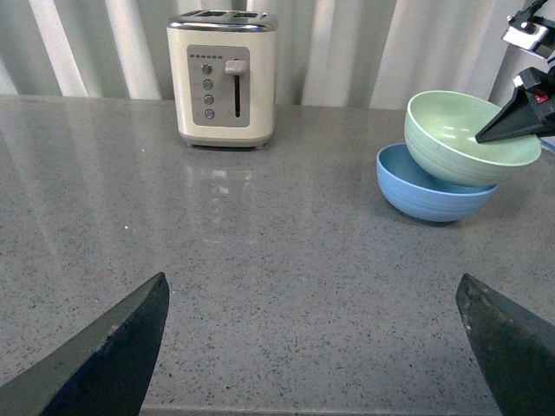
camera proximity the spot at (114, 104) vs the spot at (29, 130): The spot at (29, 130)
the spot at (72, 130) compared to the spot at (251, 345), nearer: The spot at (251, 345)
the spot at (103, 256) range from camera: 33 centimetres
the spot at (29, 130) to the spot at (251, 345) dist: 60 centimetres
